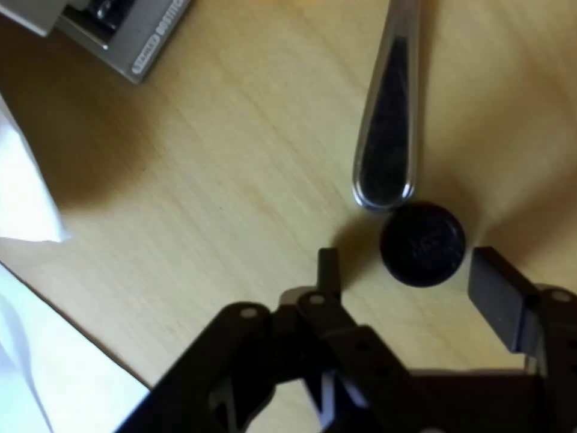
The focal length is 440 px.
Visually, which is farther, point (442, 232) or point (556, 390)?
point (442, 232)

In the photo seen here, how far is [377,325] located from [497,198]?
2.63 inches

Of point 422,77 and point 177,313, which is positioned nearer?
point 422,77

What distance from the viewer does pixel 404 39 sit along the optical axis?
0.150 metres

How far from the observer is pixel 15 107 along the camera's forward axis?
6.86 inches

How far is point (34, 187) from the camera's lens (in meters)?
0.155

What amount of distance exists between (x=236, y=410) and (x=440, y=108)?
120 millimetres

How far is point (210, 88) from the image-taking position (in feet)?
0.539

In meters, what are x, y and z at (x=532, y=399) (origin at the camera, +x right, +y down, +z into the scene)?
(0.049, 0.037, 0.084)

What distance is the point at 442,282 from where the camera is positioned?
6.23 inches

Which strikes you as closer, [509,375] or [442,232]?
[509,375]

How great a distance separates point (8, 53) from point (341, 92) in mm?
122

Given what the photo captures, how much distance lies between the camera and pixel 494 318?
13.9 centimetres

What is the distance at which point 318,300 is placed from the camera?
0.402ft

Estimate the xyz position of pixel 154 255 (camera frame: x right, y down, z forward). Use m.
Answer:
(-0.051, 0.015, 0.177)

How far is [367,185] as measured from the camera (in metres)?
0.159

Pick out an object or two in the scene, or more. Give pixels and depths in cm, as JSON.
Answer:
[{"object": "spoon", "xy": [392, 104], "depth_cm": 15.3}]

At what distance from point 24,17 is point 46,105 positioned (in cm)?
6.0
